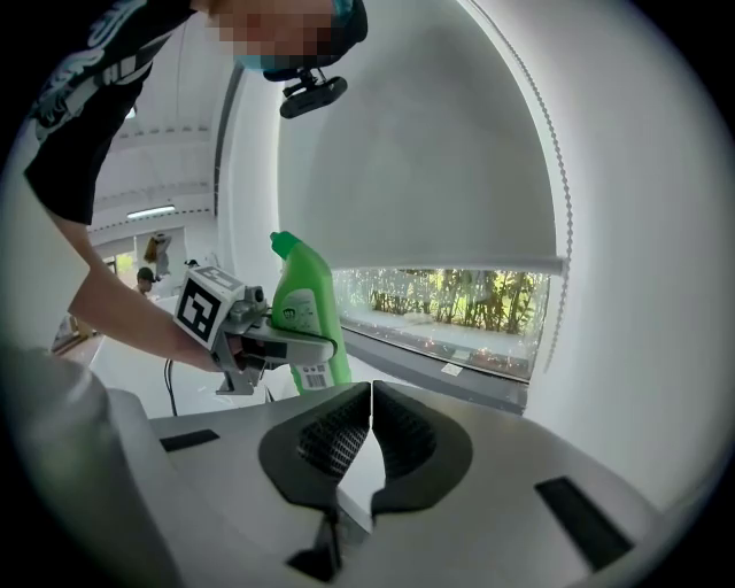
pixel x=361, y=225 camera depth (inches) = 12.4
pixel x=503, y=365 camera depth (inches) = 13.7
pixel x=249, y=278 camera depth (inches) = 25.3
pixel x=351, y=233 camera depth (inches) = 13.3
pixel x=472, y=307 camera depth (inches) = 18.5
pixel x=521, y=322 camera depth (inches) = 14.2
